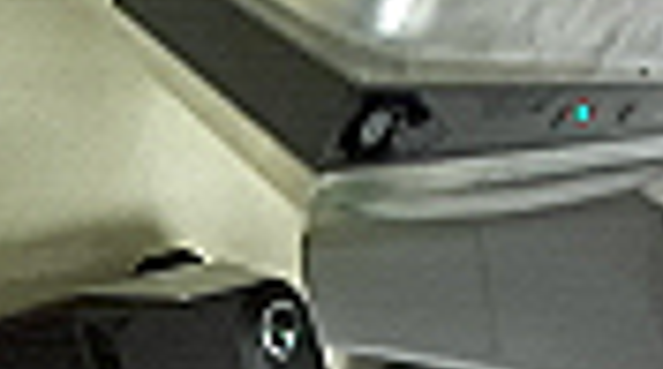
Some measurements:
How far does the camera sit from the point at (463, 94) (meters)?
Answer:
0.246
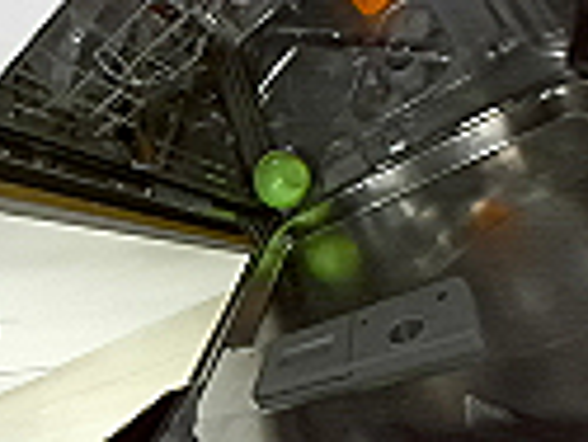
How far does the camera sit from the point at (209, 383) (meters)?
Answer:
0.433
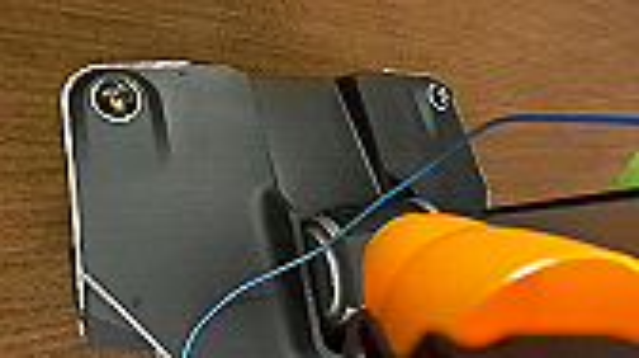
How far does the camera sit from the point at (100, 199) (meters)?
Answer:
0.376
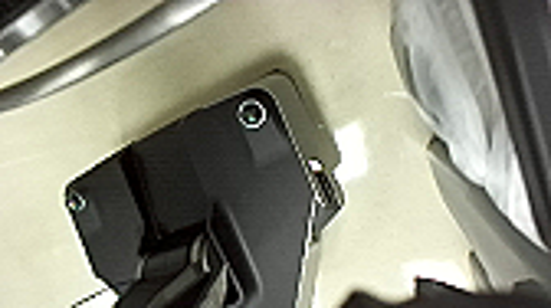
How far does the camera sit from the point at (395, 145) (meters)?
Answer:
0.785
